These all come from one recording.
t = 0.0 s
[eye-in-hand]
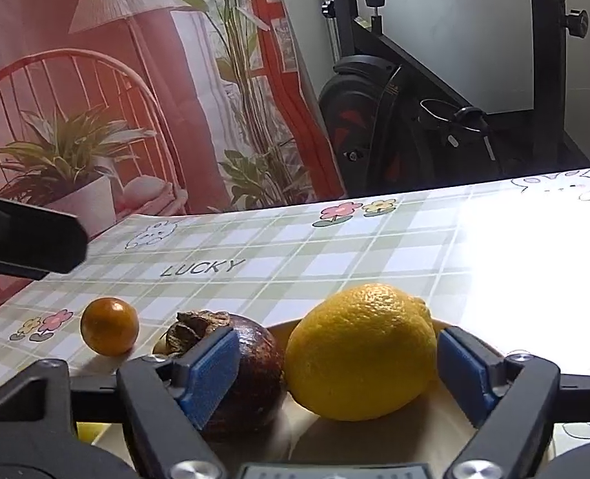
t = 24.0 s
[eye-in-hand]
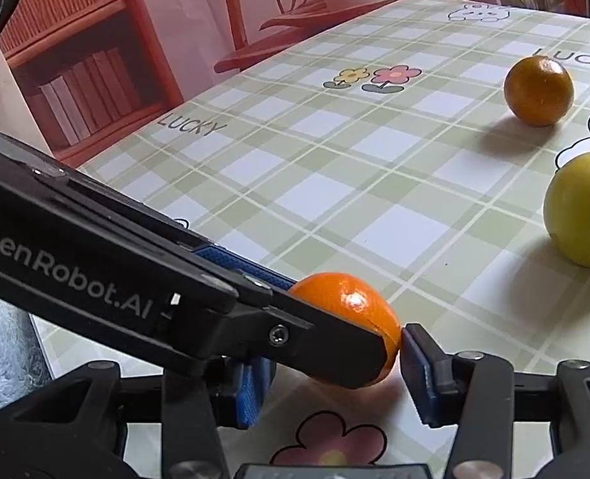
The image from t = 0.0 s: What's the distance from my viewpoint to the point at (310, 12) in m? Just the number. 1.431
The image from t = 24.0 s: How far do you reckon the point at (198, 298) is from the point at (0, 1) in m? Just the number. 0.135
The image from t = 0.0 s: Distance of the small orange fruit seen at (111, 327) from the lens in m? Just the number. 0.317
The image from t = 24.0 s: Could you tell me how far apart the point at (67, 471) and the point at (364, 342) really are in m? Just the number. 0.094
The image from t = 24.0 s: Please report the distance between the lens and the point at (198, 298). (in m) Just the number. 0.086
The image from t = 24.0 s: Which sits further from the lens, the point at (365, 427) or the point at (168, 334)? point at (365, 427)
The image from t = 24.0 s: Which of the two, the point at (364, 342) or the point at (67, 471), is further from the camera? point at (364, 342)
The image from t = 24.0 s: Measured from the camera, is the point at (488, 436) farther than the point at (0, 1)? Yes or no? no
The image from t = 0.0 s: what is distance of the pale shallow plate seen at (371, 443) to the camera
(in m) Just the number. 0.182
